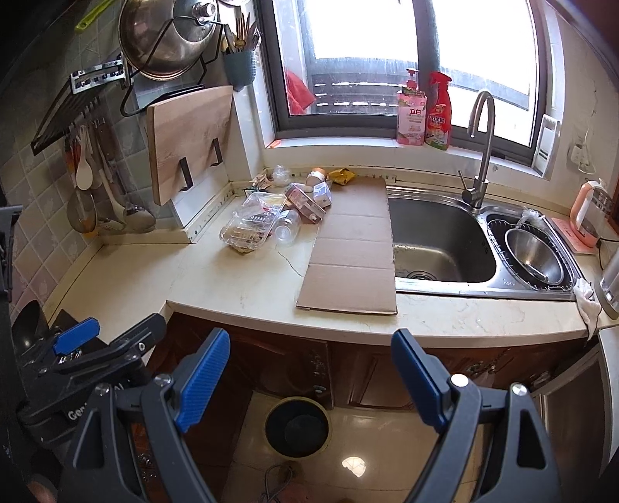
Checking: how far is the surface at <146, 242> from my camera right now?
Its depth is about 594 mm.
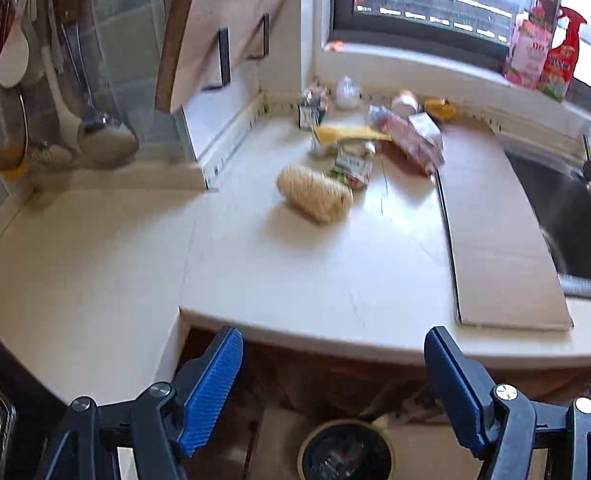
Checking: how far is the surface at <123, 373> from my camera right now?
Its depth is about 244 mm.
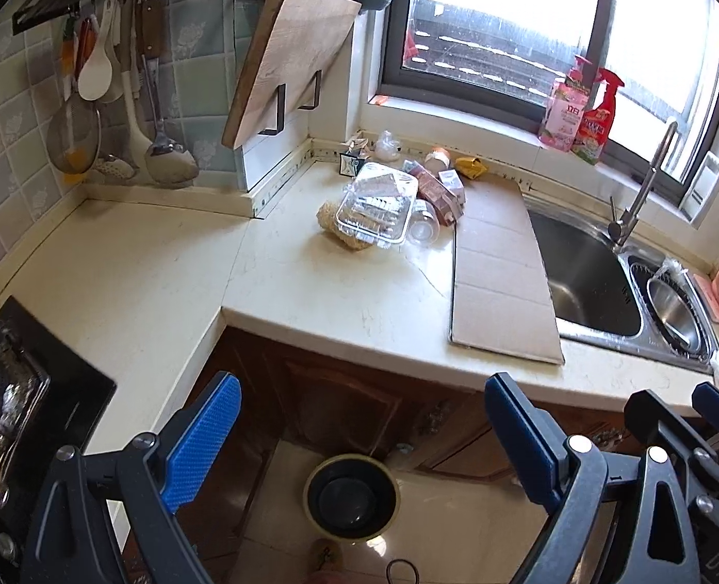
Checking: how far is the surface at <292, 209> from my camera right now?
Its depth is about 522 mm.
